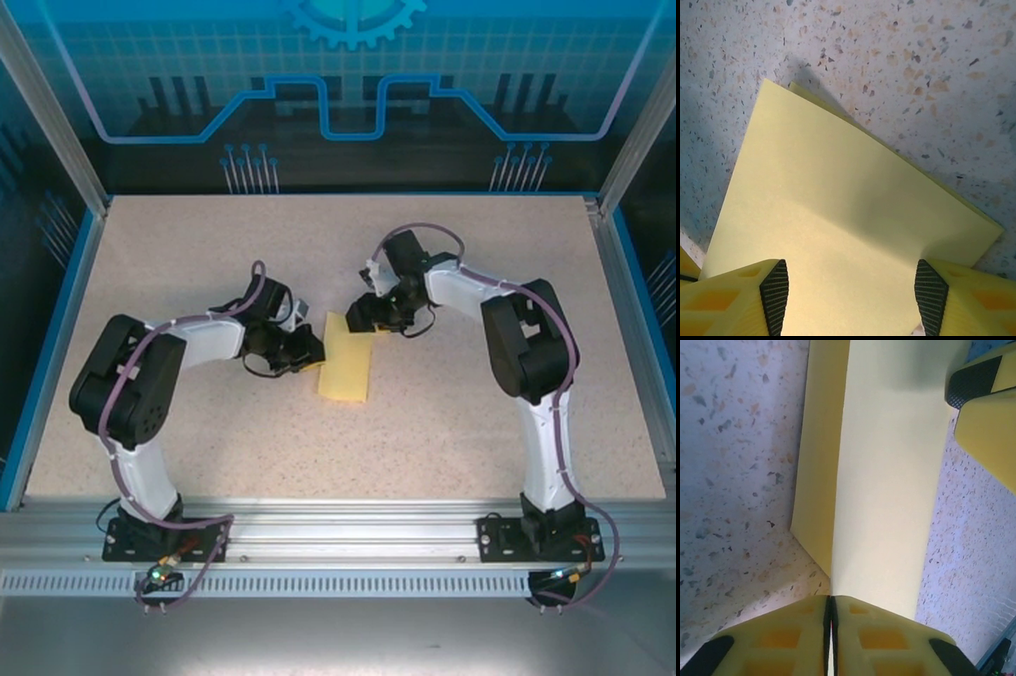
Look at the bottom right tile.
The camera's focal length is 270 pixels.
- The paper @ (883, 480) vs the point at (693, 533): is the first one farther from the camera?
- yes
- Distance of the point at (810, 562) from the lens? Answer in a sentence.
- The camera is separated from the point at (810, 562) by 10.6 centimeters.
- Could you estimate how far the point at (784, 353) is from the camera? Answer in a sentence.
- From the lens, the point at (784, 353) is about 7.5 centimeters away.
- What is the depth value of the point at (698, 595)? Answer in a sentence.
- From where the picture was taken, the point at (698, 595) is about 7.7 centimeters away.
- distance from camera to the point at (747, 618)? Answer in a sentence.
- Measured from the camera, the point at (747, 618) is 9.2 centimeters away.
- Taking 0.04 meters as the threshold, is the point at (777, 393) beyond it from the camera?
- yes
